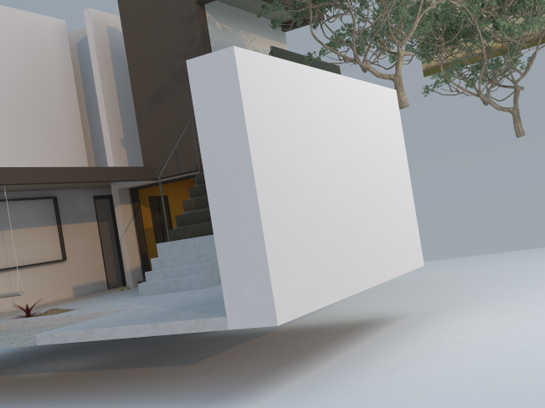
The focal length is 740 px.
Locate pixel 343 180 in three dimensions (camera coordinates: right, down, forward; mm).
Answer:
(748, -250, 7831)

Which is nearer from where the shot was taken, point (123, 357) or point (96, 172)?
point (123, 357)

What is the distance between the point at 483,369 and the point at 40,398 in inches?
185

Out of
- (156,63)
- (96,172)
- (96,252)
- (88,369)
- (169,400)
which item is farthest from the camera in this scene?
(96,252)

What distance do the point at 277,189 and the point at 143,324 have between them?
5.83ft

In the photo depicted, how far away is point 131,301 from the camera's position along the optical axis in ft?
32.9

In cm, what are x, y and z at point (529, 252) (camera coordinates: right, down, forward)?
(578, 109, 1681)

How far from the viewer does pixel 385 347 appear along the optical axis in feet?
25.9

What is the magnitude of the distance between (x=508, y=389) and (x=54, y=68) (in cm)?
1226

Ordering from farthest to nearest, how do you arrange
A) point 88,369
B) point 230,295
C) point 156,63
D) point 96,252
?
point 96,252
point 156,63
point 88,369
point 230,295

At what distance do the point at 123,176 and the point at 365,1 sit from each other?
532 centimetres

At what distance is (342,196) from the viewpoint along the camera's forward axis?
25.4 feet

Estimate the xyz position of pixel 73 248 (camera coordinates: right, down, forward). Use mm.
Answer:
(-4032, 905, 14809)

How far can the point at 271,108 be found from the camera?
6.62 metres

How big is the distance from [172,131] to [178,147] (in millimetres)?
338

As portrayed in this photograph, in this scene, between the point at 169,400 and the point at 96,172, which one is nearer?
the point at 169,400

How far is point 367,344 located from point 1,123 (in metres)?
8.74

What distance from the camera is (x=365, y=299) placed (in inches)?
492

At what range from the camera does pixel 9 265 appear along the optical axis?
1329cm

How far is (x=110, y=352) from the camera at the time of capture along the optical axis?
1080 cm

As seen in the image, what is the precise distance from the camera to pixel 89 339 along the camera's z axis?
23.2 ft

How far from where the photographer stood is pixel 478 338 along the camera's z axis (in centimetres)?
762

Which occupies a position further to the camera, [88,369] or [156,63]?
[156,63]
